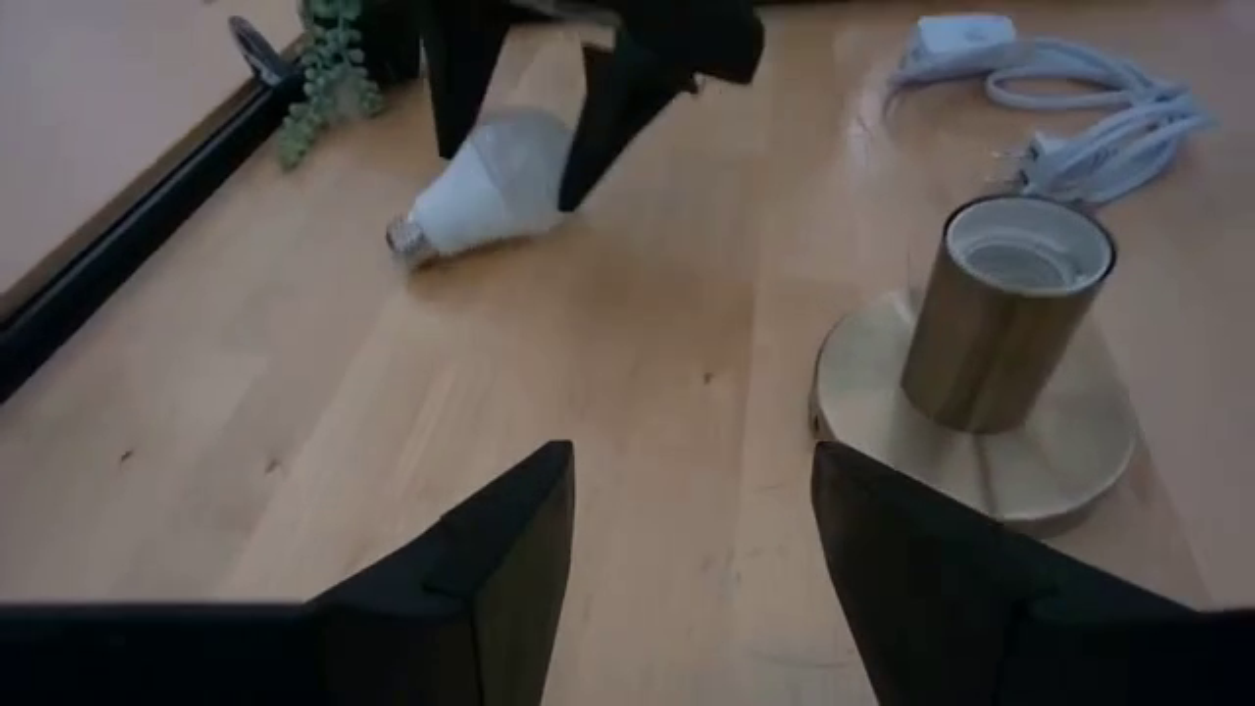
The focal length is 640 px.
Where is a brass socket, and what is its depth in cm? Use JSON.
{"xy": [1001, 295], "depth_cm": 15.9}
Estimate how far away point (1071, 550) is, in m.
0.19
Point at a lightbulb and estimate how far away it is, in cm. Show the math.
Position in the image: (481, 187)
Opposite edges: (446, 255), (561, 122)
Span in the image = sqrt((561 - 446)^2 + (255 - 122)^2) = 176 px
Actual span ≈ 8.6 cm
Distance from the camera = focal length * actual span / span in the image = 640 * 8.6 / 176 = 31.3 cm
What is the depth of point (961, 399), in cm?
18.8
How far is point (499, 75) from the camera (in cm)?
44.8
